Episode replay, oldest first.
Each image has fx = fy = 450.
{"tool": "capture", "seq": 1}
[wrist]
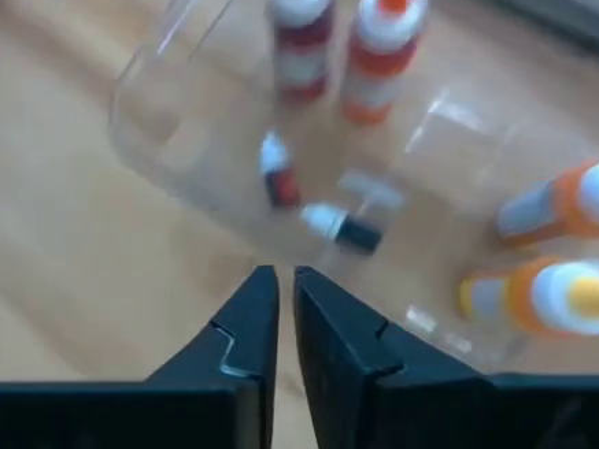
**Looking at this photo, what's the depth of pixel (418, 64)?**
0.304 m, roughly.

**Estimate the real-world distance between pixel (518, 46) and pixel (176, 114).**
Close to 0.232 m.

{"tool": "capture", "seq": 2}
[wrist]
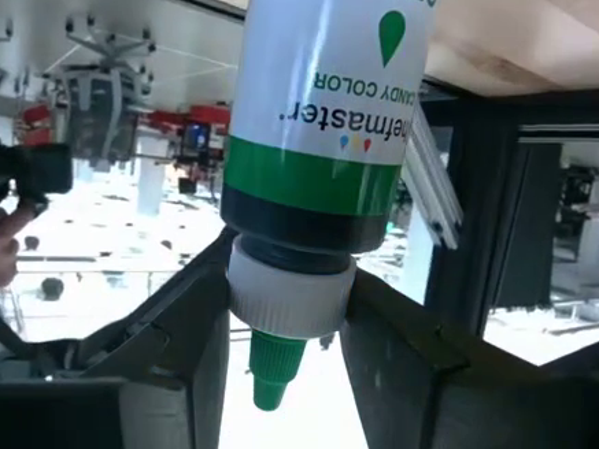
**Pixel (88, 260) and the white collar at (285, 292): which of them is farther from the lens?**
pixel (88, 260)

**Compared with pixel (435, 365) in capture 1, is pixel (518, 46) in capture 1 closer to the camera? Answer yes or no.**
No

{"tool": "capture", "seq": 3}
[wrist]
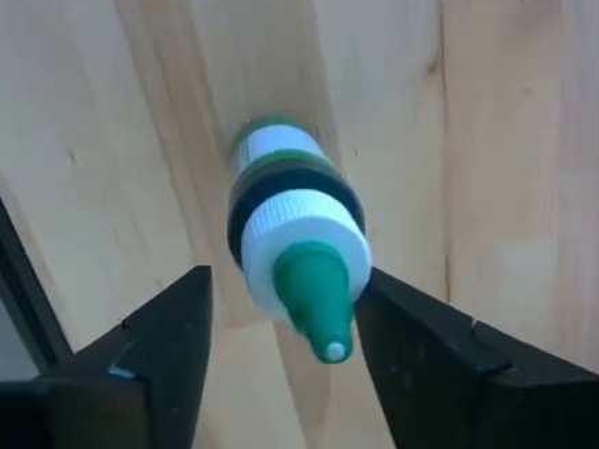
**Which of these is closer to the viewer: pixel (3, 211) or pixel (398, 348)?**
It's pixel (398, 348).

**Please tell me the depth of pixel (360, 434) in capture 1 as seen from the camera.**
About 0.065 m.

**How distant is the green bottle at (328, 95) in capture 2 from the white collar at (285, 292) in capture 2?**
About 0.039 m, straight-line.

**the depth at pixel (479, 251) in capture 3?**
I'd estimate 0.211 m.

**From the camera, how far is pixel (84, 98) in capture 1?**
0.305 m from the camera.

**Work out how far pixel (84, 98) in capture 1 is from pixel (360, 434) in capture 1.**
About 0.316 m.

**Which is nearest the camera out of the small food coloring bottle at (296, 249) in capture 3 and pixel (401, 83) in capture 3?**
It's the small food coloring bottle at (296, 249) in capture 3.

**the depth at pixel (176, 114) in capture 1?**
Roughly 0.301 m.

